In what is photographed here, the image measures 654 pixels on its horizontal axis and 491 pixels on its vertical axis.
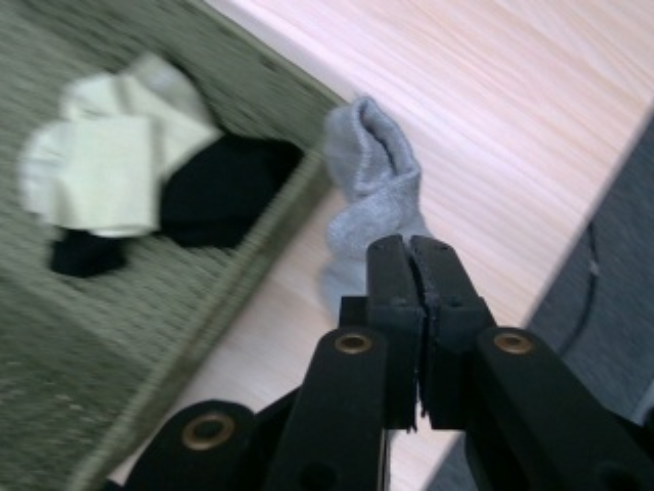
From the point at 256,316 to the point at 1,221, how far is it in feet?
0.663

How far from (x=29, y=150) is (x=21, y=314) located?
0.122 meters

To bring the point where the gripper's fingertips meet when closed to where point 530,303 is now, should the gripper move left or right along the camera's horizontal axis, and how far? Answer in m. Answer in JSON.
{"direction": "right", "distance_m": 0.145}

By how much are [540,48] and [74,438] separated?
450 millimetres

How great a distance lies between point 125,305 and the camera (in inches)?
13.70

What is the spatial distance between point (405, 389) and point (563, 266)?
3.539ft

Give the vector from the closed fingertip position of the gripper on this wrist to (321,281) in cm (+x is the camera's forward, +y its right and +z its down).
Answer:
(23.8, -2.2, 2.1)

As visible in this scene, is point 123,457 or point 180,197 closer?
point 123,457

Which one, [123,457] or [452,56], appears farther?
[452,56]

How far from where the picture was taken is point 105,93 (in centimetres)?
32.5

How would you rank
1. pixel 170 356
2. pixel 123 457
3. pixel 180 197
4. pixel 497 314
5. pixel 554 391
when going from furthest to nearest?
pixel 497 314, pixel 180 197, pixel 123 457, pixel 170 356, pixel 554 391

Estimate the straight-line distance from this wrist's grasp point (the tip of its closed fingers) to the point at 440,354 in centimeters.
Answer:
3.5

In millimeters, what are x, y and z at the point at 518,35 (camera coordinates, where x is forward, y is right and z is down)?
(356, 160, -175)

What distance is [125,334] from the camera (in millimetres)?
347

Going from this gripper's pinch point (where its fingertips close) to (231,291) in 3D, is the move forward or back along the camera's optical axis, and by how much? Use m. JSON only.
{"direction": "forward", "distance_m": 0.127}

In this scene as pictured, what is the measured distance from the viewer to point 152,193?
317 millimetres

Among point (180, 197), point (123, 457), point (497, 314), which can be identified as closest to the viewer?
point (123, 457)

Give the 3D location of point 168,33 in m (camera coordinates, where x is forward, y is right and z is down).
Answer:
(0.320, -0.110, -0.148)

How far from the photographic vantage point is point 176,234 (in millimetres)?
329

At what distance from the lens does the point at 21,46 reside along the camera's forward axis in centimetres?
35.9

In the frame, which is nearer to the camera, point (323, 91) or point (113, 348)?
point (323, 91)

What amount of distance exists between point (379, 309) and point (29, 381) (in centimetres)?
33.7

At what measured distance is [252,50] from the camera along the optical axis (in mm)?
241

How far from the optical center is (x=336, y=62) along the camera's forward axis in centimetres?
35.9

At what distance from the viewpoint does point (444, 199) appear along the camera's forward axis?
0.352 metres

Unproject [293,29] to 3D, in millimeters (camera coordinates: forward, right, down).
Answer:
(360, -26, -174)

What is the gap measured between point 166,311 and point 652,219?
3.708 ft
